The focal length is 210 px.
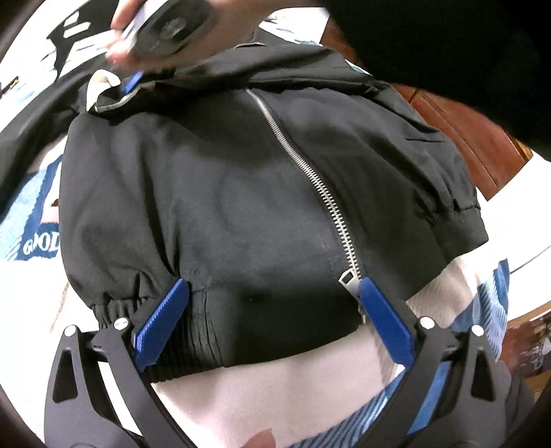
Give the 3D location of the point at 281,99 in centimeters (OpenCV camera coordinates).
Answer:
(0.9, -13.7, 20.9)

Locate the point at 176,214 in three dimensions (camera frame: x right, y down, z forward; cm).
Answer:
(-6.2, -0.5, 12.5)

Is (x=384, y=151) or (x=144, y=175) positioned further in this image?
(x=384, y=151)

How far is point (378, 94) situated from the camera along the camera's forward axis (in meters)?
0.261

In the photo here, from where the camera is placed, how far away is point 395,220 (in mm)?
142

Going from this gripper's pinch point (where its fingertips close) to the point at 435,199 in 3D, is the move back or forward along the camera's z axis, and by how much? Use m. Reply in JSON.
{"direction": "forward", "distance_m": 0.031}

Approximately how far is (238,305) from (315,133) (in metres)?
0.154

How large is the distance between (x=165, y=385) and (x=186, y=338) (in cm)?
4.0

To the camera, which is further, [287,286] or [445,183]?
[445,183]

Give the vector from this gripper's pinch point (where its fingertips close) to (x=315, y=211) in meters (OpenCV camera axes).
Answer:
(0.027, -0.042, 0.005)

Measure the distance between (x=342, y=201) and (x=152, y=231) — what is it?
0.409 ft

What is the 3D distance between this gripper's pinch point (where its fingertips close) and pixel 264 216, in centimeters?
3.9

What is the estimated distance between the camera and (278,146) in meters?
0.165

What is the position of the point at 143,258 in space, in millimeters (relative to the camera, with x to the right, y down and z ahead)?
(-78, 21, 108)

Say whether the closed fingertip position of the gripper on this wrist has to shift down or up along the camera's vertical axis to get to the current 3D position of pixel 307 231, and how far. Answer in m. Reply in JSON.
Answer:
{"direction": "up", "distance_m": 0.029}

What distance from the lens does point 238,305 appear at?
0.110 metres

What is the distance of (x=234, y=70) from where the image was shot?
192mm

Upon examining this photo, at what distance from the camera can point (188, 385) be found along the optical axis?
90 millimetres

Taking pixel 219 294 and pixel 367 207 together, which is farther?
pixel 367 207

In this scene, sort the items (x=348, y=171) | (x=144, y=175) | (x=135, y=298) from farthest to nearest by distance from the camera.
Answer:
(x=348, y=171), (x=144, y=175), (x=135, y=298)

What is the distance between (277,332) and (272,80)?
25.1cm

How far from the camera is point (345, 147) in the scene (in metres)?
0.166

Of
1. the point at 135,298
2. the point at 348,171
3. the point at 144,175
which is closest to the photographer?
the point at 135,298

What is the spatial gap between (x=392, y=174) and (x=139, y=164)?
19.7cm

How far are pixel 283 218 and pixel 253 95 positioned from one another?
15.2 cm

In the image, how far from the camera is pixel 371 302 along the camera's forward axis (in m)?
0.094

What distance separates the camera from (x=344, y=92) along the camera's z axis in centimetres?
24.6
